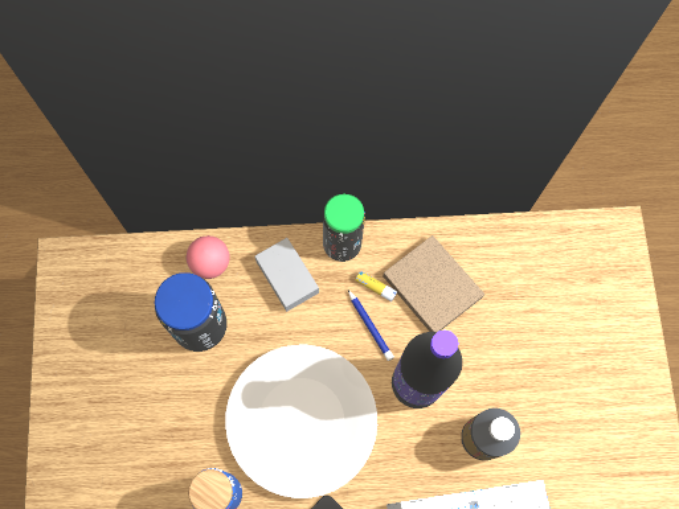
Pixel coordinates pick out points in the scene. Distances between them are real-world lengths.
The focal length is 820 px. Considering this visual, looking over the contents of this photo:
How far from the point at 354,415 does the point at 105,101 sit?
26.18 inches

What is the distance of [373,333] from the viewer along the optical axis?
1.239 metres

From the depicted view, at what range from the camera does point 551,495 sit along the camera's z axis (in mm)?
1183

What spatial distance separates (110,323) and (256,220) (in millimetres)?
745

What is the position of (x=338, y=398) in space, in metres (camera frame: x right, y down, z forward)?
(-0.002, 0.215, 1.215)

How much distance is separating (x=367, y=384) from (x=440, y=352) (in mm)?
286

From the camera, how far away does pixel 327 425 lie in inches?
47.35

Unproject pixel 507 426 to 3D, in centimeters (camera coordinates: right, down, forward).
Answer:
(21.8, 22.4, 107.5)

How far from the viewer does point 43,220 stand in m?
2.102

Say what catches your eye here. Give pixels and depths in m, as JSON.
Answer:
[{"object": "jar", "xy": [191, 311], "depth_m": 1.099}, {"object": "bottle", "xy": [426, 369], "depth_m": 1.009}, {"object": "plate", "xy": [301, 421], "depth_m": 1.204}, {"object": "box", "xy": [433, 284], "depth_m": 1.251}]

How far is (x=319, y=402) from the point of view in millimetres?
1212

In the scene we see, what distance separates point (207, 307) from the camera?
43.34 inches

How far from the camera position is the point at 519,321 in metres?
1.259

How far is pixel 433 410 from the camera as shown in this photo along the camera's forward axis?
121.6 cm
